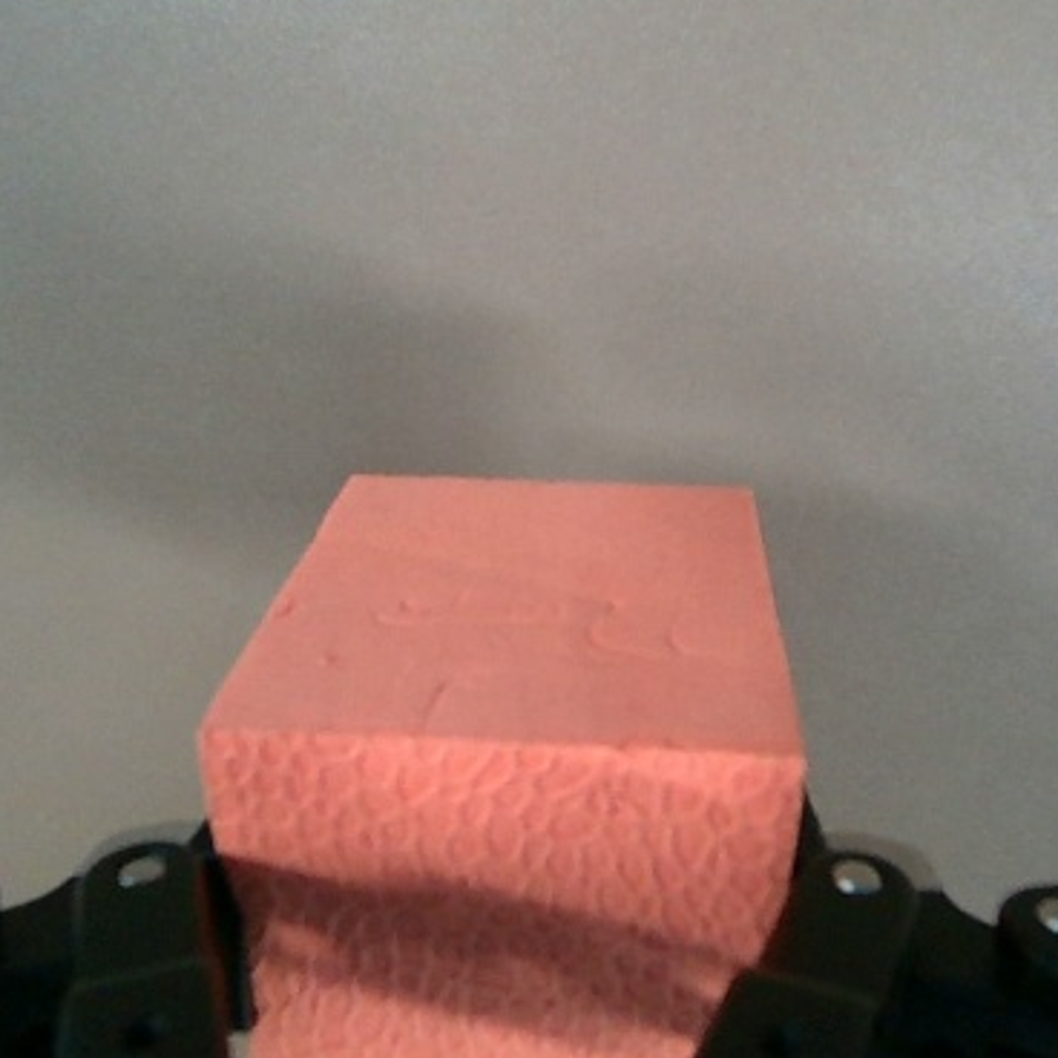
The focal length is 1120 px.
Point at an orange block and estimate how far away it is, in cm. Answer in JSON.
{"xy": [507, 737], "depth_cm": 10.7}
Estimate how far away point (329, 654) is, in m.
0.121
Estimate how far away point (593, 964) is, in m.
0.115
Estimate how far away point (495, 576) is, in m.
0.138
